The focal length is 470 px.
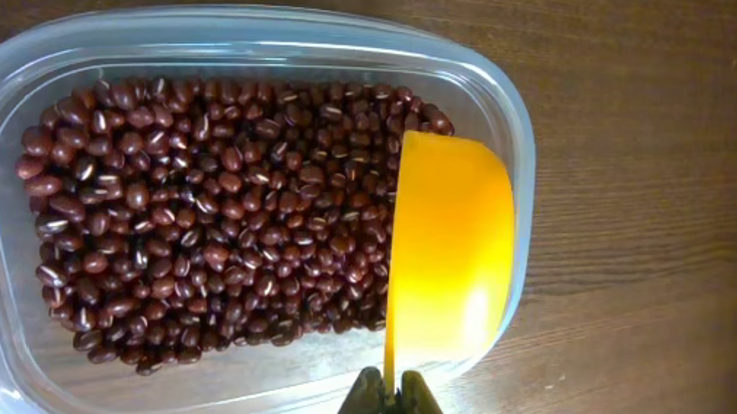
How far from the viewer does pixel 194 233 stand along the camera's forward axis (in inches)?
5.92

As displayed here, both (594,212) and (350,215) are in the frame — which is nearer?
(350,215)

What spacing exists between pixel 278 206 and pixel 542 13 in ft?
0.55

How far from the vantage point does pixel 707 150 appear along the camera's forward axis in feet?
0.99

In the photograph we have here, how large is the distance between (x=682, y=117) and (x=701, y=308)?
153 millimetres

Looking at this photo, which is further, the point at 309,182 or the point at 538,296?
the point at 538,296

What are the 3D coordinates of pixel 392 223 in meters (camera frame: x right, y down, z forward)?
(0.009, 0.006, 0.174)

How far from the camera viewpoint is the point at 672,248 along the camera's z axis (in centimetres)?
31.0

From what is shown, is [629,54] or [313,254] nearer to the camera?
[313,254]

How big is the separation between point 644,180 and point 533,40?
0.12 m

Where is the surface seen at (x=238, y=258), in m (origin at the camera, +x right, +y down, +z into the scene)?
(-0.043, 0.017, 0.158)

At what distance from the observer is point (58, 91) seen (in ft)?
0.42

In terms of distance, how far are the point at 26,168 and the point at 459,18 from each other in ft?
0.58

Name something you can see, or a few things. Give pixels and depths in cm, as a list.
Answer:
- yellow scoop [453, 250]: 10.0 cm

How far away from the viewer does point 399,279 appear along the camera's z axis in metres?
0.10

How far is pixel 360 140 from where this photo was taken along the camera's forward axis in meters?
0.17

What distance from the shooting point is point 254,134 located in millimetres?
155

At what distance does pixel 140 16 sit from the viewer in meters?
0.11
